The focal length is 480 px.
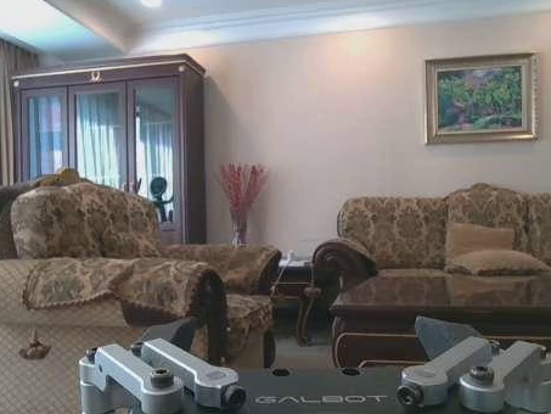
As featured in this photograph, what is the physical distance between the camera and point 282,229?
386.7cm

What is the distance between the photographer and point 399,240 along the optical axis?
11.002 feet

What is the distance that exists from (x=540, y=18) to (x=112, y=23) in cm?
332.2

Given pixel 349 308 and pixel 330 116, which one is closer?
pixel 349 308

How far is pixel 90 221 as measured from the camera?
197.9 cm

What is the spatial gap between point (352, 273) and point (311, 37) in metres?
2.04

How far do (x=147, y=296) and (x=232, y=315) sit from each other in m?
0.45

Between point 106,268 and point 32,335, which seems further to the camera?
point 32,335

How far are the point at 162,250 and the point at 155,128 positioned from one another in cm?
145.8

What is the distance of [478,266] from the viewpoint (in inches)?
106.54

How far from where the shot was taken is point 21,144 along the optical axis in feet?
13.01

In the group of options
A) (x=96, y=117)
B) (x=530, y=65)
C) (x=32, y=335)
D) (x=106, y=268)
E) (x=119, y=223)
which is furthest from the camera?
(x=96, y=117)

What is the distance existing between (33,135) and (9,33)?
80.3cm

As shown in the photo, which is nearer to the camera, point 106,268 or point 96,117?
point 106,268

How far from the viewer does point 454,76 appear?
11.876 feet

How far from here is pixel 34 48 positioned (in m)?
4.14

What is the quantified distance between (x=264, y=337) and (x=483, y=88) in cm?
252.1

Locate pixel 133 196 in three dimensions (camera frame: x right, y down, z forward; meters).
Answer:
(-0.712, -0.051, 2.416)

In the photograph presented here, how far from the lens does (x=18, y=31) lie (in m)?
3.77

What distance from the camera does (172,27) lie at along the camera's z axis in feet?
13.48

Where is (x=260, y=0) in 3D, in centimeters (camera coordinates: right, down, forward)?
(-11.3, -160.2, 376.2)

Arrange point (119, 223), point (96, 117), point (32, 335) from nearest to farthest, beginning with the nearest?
point (32, 335)
point (119, 223)
point (96, 117)

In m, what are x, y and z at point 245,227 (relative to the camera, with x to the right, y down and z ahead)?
(-0.238, 0.160, 3.790)
